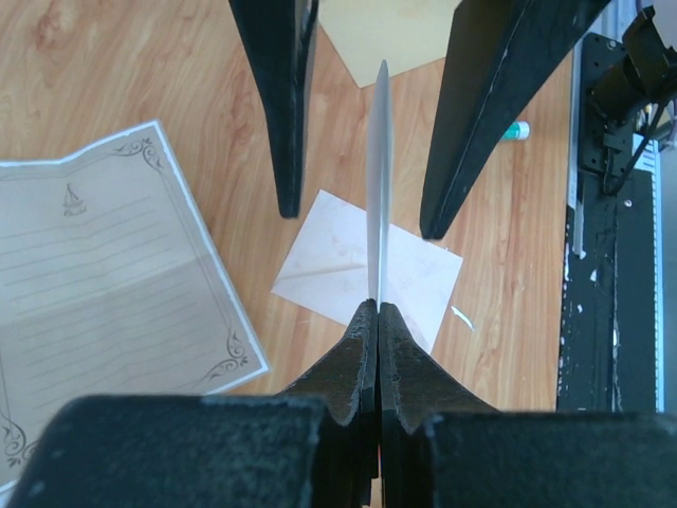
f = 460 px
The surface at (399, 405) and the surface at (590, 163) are 54.7 cm apart.
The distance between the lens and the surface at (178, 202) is 42.0 cm.
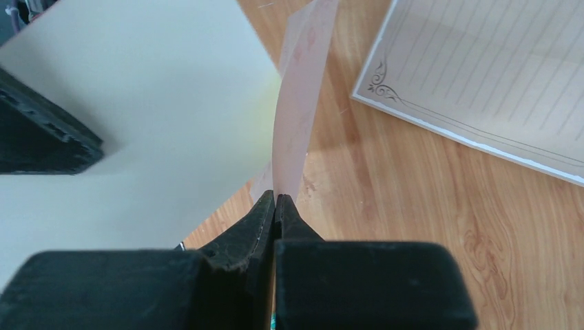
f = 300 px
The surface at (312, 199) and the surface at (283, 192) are 21.5 cm apart.
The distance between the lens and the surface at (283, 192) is 14.0 cm.
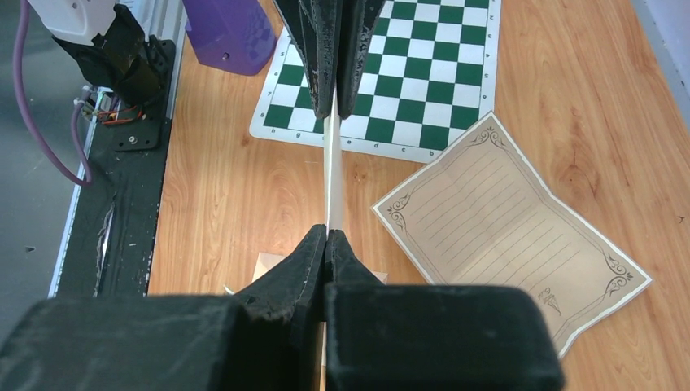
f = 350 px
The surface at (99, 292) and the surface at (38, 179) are 20.8 cm apart.
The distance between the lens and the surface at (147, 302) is 3.4 cm.
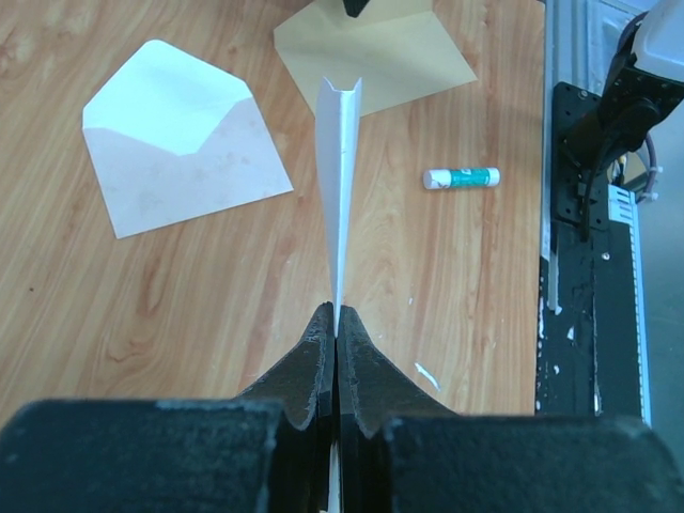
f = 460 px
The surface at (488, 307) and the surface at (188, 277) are 28.6 cm apart.
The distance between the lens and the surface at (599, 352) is 47.0 cm.
